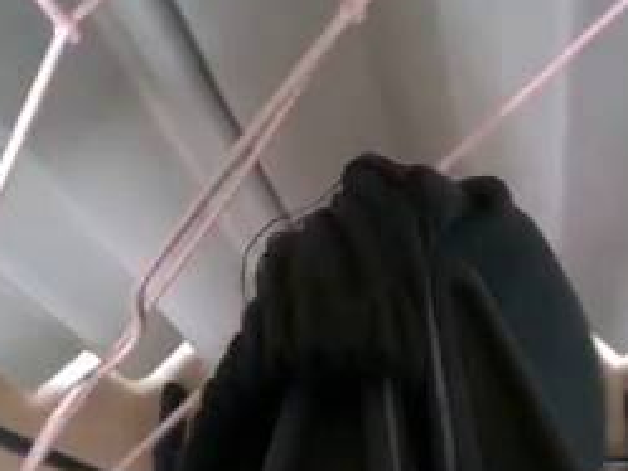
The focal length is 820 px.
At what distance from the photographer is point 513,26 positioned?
0.66 m

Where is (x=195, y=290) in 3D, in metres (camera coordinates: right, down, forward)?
(-0.156, 0.075, 1.097)

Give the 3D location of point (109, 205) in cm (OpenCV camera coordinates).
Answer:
(-22.1, -3.1, 90.4)

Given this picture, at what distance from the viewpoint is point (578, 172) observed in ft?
2.88

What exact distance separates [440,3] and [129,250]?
0.54 m

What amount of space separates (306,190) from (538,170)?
24.5cm

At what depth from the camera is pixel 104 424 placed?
1432 millimetres

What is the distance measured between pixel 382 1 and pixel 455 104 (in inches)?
5.86

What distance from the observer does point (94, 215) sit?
93.1 cm

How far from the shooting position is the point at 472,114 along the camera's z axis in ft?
2.47

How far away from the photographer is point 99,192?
885 mm

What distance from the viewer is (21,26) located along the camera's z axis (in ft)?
2.19

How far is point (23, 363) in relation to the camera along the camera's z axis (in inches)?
56.00

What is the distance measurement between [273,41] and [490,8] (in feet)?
0.55

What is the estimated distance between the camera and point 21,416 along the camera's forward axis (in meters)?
1.48

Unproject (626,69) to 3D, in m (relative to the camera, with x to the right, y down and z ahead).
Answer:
(0.265, -0.140, 0.700)
